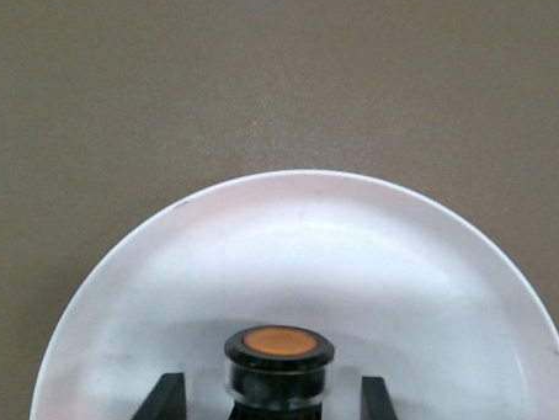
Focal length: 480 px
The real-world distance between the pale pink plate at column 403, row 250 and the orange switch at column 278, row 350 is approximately 5.7 centimeters.
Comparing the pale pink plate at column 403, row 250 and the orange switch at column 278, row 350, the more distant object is the pale pink plate.
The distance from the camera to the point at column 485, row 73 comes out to 18.0 centimeters.
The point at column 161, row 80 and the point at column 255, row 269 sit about 8.1 centimeters from each other.
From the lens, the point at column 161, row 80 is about 18.7 centimeters away.
